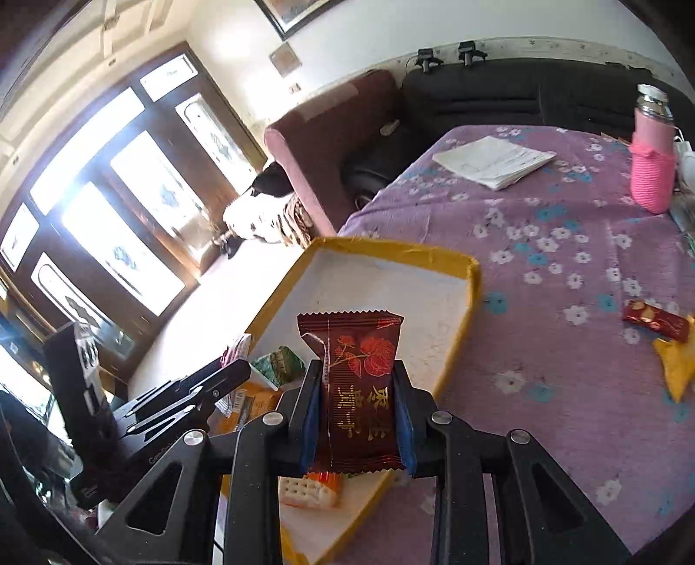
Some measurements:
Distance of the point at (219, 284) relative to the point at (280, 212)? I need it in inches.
45.7 in.

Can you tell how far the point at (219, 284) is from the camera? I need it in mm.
2359 mm.

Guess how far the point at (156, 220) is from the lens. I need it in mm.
2176 mm.

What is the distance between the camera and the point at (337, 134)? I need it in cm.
121.3 cm.

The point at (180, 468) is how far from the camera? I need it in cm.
5.3 cm.

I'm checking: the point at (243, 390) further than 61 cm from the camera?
No.

